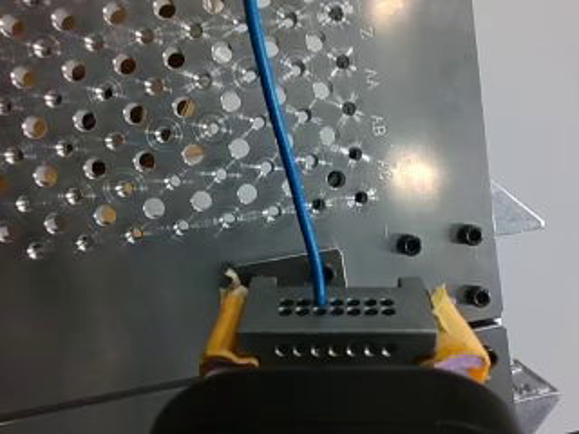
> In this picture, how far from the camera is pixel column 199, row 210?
24.1 cm.
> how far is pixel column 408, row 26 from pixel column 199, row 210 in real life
12.2 cm.
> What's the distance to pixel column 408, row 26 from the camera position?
24.0 cm.
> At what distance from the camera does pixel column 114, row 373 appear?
24.5 cm.
